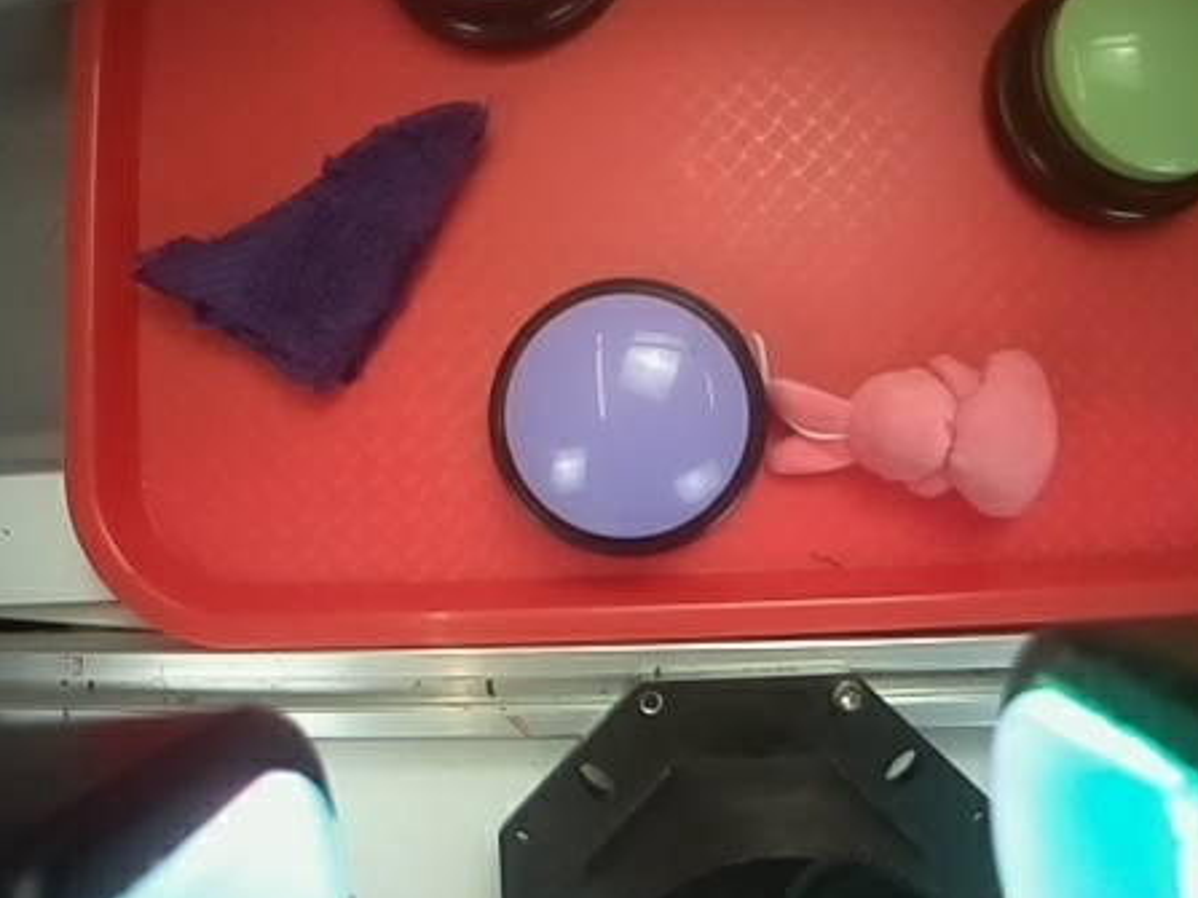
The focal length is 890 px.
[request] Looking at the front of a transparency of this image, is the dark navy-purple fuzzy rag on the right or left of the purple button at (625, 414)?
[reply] left
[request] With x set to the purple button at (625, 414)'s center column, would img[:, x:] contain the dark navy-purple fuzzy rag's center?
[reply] no
